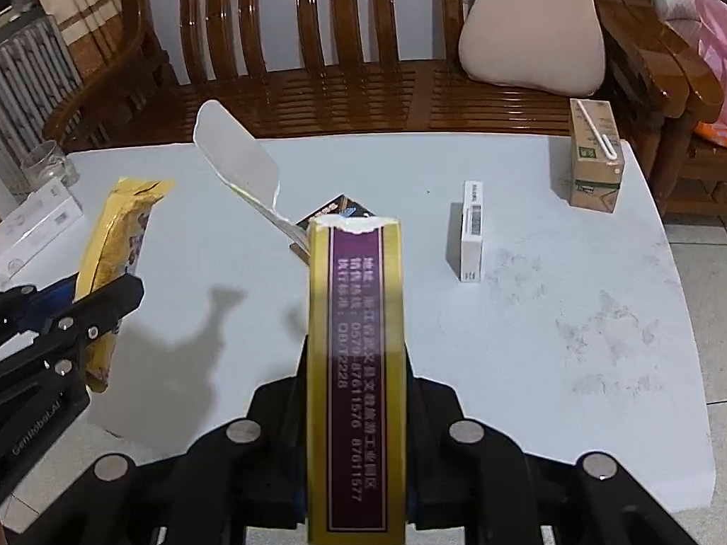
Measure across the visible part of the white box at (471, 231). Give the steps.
Physical span ≈ 9.9 cm
Opposite edges: (470, 282), (473, 181)
Span in pixels = √((473 − 470)² + (282 − 181)²) = 101 px
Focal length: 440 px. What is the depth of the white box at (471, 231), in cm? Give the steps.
Depth = focal length × physical span / span in pixels = 440 × 9.9 / 101 = 43.1 cm
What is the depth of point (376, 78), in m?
1.248
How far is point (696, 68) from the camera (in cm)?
65.4
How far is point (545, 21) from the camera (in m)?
0.964
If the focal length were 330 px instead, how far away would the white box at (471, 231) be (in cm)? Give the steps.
Depth = focal length × physical span / span in pixels = 330 × 9.9 / 101 = 32.3 cm
